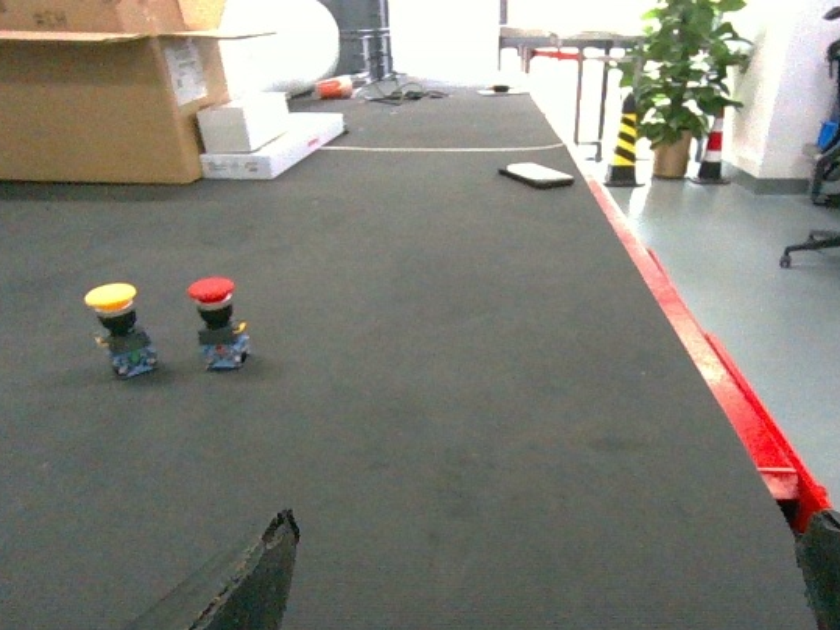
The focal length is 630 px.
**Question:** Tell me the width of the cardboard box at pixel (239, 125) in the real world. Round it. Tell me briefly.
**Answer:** roughly 10 centimeters

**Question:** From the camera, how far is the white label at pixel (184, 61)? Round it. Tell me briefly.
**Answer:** Roughly 115 centimeters.

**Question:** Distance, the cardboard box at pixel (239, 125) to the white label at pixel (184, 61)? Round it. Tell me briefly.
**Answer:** Estimated: 14 centimeters.

